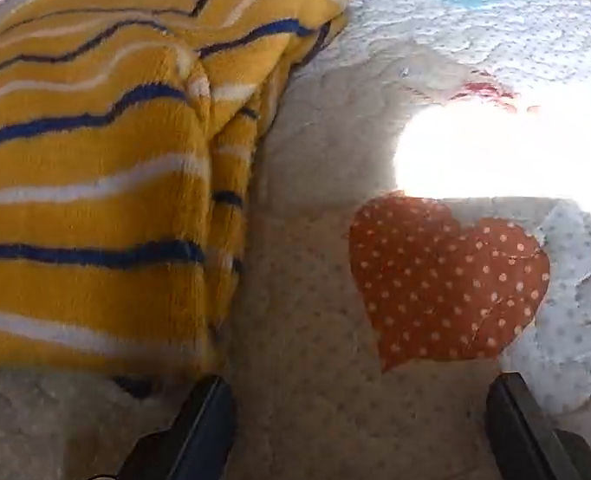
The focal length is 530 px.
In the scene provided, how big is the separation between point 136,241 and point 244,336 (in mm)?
39

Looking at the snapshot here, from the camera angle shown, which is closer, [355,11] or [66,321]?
[66,321]

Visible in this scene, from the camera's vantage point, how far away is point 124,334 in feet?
0.37

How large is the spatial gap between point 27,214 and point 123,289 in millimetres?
41

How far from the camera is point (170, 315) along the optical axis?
112 millimetres

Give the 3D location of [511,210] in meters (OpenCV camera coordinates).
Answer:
(0.063, -0.009, 0.146)

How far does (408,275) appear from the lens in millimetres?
139

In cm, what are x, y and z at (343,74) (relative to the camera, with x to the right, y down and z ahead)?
(2.0, -7.3, 22.7)

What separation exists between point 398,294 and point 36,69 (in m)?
0.15

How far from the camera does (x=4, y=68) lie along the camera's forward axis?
7.18 inches

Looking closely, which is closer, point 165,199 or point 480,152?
point 165,199

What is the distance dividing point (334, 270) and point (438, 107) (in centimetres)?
8.5

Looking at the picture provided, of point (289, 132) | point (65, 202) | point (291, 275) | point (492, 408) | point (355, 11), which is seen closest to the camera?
point (492, 408)

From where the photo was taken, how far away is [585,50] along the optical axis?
202 millimetres

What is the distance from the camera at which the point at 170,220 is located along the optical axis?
0.387 feet

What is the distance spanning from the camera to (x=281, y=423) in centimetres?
11.8

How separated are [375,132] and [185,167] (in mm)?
89

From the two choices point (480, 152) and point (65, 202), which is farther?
point (480, 152)

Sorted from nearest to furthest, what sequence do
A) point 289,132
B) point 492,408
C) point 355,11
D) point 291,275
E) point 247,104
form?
1. point 492,408
2. point 291,275
3. point 247,104
4. point 289,132
5. point 355,11

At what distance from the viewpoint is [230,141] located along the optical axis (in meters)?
0.16

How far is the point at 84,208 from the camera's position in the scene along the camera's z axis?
0.13m

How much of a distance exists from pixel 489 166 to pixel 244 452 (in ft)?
0.38

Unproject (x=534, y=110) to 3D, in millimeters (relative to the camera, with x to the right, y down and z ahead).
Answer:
(87, -48, 178)
